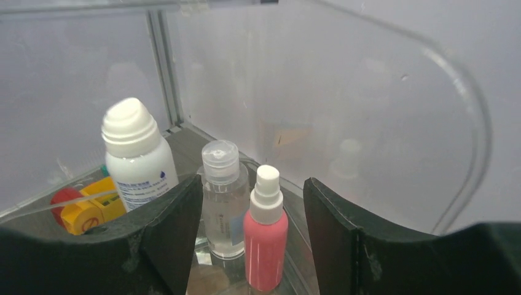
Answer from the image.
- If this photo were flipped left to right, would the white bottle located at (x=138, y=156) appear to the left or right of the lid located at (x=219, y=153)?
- right
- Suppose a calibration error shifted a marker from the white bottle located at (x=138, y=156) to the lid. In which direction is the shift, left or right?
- right
